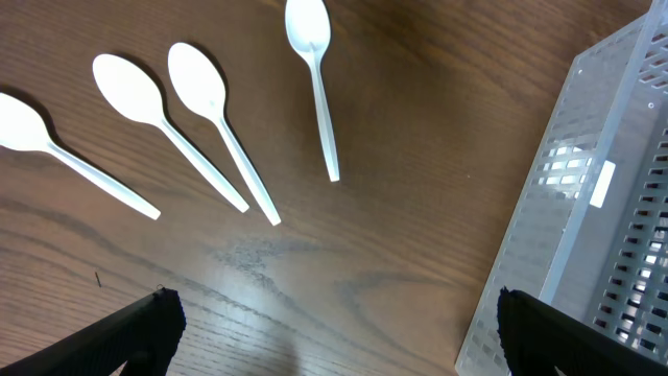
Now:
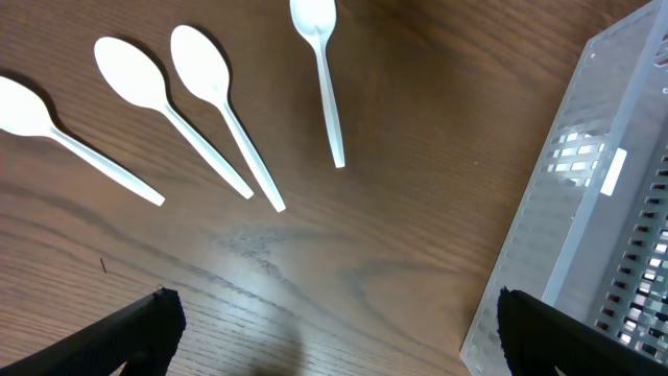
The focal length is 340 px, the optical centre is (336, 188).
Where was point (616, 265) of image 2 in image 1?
[607, 277]
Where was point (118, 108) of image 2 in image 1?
[115, 123]
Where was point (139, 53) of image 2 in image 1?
[137, 70]
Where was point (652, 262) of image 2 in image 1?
[643, 274]
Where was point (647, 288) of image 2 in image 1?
[638, 299]
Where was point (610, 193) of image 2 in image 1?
[599, 205]
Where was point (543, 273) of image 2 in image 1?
[535, 284]
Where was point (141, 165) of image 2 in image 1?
[137, 179]
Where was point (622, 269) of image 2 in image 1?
[613, 281]
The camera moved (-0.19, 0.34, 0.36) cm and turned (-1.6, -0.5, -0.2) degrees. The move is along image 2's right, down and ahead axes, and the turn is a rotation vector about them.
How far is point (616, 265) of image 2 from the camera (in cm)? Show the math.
In image 1: (607, 277)
Lens distortion: small
Without the rotation = (607, 277) rotated by (1.6, 0.5, 0.2) degrees = (610, 268)
Disparity in x = 610 − 616 = -6 px, too small to triangulate
Estimated depth ≈ 31.0 cm
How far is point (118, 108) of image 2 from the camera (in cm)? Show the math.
In image 1: (115, 123)
Lens distortion: small
Without the rotation = (115, 123) rotated by (1.6, 0.5, 0.2) degrees = (118, 113)
Disparity in y = 113 − 108 = 5 px, too small to triangulate
Estimated depth ≈ 27.9 cm
